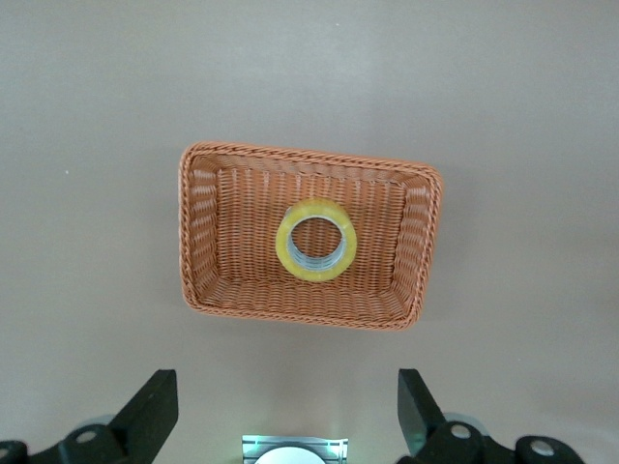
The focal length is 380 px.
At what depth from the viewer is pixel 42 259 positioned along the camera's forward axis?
22.84 inches

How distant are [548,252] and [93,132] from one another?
69.5 centimetres

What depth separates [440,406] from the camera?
0.65 metres

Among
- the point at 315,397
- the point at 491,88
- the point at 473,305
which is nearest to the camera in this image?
the point at 491,88

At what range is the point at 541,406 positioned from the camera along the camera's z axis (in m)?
0.65

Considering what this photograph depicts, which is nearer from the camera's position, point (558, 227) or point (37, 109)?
point (37, 109)

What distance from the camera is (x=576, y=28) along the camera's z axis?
1.573ft

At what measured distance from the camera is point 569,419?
660mm

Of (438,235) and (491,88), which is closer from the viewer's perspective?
(491,88)

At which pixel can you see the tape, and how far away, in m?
(316, 241), 0.567 m

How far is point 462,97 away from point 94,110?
1.661 ft

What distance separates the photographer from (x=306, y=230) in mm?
562

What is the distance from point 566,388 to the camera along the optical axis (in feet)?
2.10

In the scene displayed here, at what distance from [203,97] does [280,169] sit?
14.3cm

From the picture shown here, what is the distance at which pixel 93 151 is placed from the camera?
0.53 metres

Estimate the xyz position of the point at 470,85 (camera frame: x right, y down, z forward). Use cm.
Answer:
(21.3, -20.3, 50.1)

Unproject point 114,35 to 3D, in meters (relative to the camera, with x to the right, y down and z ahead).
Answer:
(-0.259, -0.263, 0.486)

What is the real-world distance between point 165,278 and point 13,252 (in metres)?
0.24
